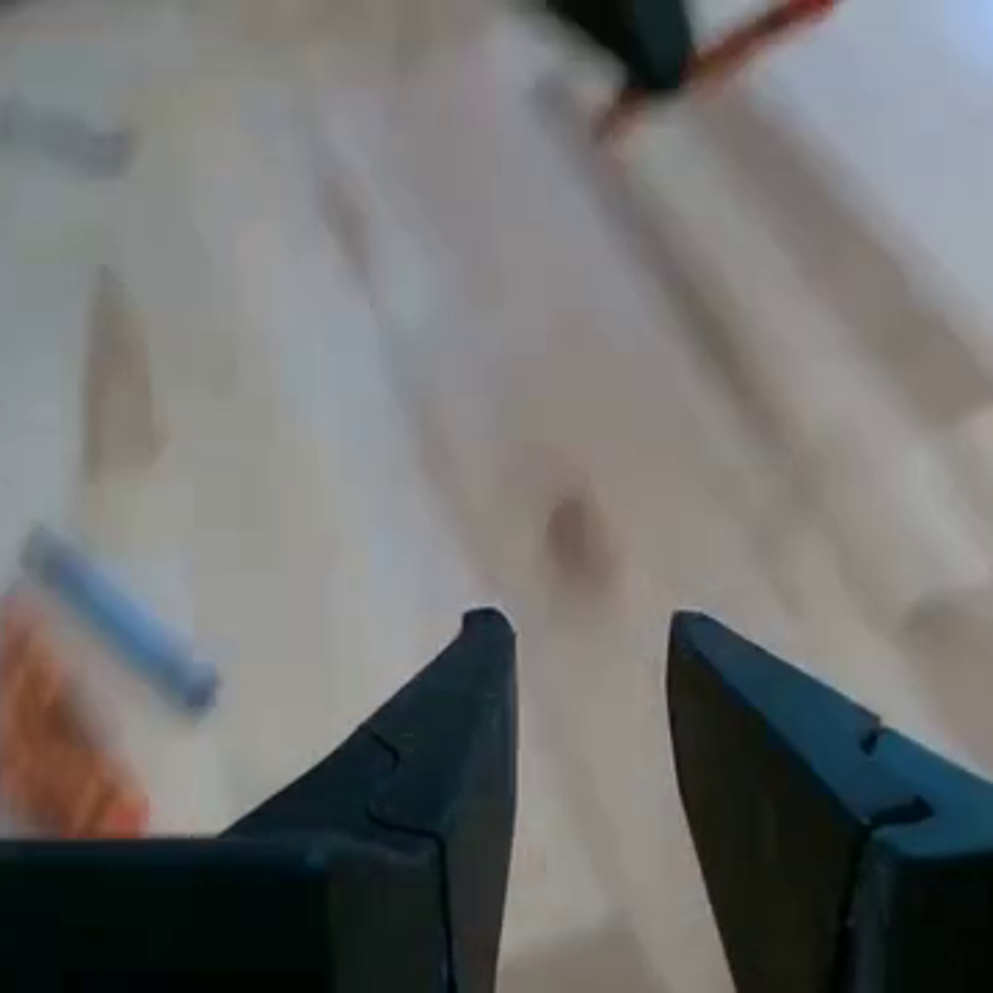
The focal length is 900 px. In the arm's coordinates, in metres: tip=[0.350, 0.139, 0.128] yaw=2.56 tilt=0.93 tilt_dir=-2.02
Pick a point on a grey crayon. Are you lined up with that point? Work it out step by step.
Grey crayon: at (155, 652)
Where the gripper would land if lowered straight down: (654, 855)
Error right in the picture ≈ -0.146 m
Error up in the picture ≈ 0.060 m
Picture right, in the arm's axes = (cos(yaw), sin(yaw)) = (cos(2.56), sin(2.56)) = (-0.836, 0.549)
Picture up, in the arm's axes = (-sin(yaw), cos(yaw)) = (-0.549, -0.836)
Move = error right · picture right + error up · picture up = -0.146 · (-0.836, 0.549) + 0.060 · (-0.549, -0.836) = (0.089, -0.130) m
Goal = tip + move = (0.350, 0.139) + (0.089, -0.130) = (0.439, 0.009) m
Distance to move = √(0.089² + (-0.130)²) = 0.158 m
Lined up (within 0.02 m)? 0.158 ≥ 0.02, so no
